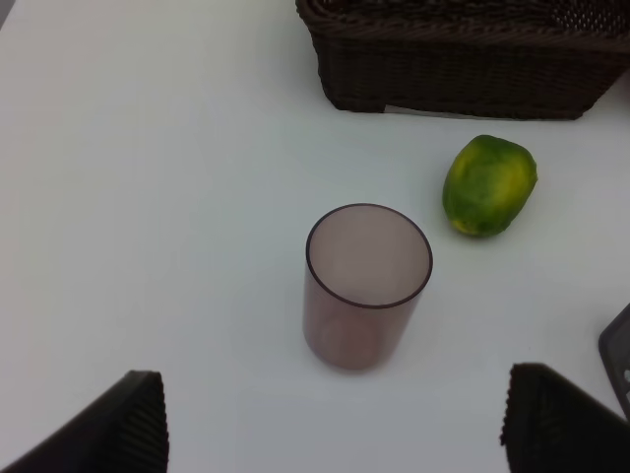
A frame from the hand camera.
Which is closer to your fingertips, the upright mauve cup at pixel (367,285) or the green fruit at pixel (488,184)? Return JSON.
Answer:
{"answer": "upright mauve cup"}
